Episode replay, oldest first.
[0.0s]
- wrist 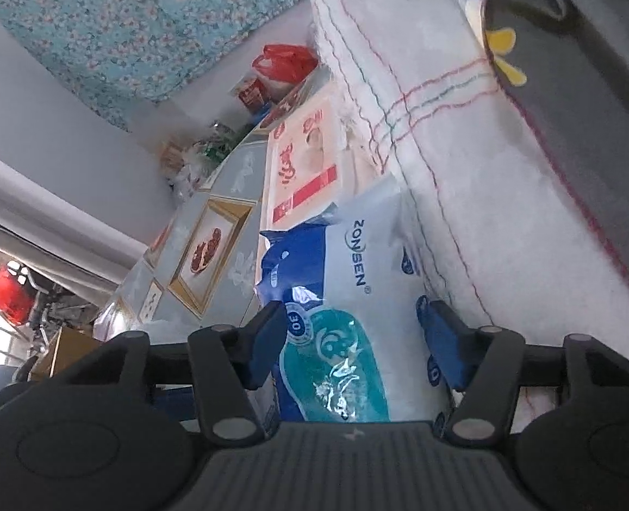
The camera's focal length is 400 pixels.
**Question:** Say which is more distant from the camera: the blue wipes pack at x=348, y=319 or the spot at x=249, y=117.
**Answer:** spot at x=249, y=117

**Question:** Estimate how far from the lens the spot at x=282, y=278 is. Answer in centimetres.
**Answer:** 18.0

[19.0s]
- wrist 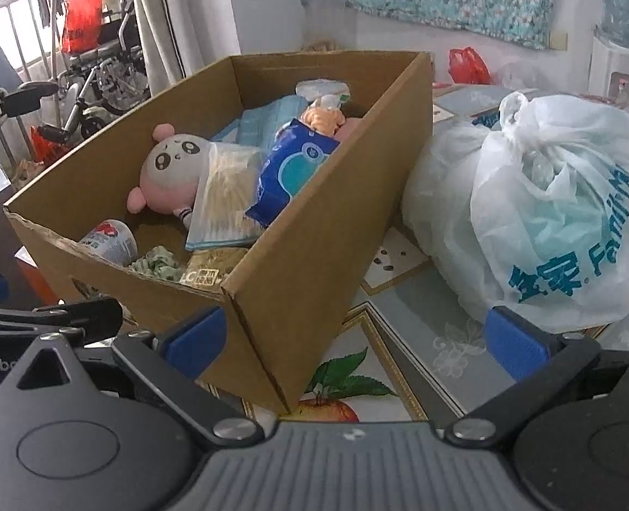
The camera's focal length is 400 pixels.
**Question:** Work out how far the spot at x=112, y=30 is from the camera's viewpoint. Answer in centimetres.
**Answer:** 166.3

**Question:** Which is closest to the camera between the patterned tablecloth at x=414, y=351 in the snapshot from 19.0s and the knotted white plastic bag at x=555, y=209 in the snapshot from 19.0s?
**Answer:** knotted white plastic bag

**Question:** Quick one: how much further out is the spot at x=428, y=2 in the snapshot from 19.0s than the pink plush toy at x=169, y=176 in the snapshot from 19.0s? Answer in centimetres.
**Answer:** 111.1

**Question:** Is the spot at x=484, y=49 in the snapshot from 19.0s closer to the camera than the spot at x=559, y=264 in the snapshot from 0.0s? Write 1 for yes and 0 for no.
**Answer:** 0

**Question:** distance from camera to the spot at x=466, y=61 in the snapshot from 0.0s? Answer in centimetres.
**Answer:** 16.1

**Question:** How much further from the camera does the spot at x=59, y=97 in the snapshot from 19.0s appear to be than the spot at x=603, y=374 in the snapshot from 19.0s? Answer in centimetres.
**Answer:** 165.0

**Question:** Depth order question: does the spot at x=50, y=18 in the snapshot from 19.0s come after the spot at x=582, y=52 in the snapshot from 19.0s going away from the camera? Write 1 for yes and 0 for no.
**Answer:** 1

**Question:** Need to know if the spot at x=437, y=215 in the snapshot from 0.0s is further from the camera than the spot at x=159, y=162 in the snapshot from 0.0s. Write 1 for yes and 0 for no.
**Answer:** 0

